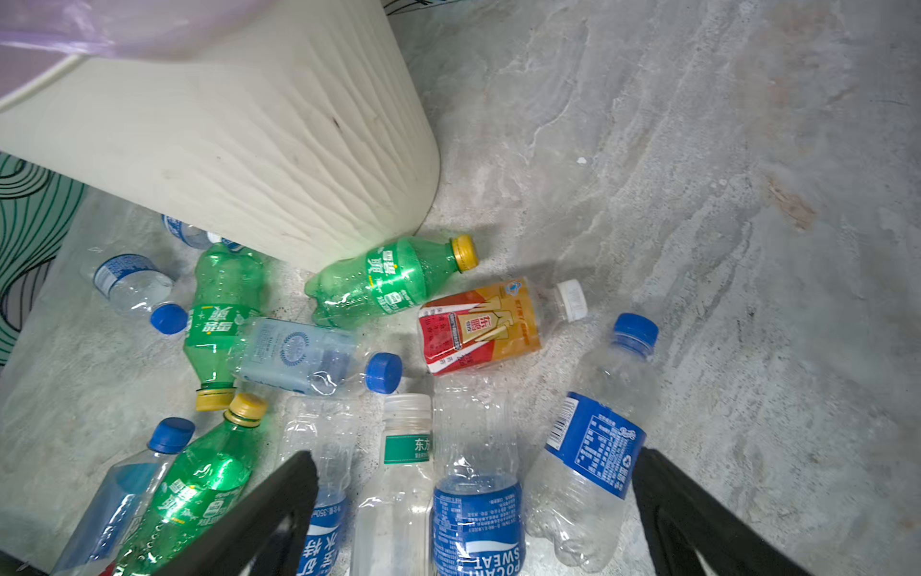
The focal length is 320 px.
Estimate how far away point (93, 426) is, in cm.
39.4
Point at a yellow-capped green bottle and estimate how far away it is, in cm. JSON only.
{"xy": [388, 281], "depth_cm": 27.6}
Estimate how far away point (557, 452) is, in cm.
21.4
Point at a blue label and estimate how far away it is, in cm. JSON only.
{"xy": [478, 534], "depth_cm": 20.4}
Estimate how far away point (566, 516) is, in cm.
19.3
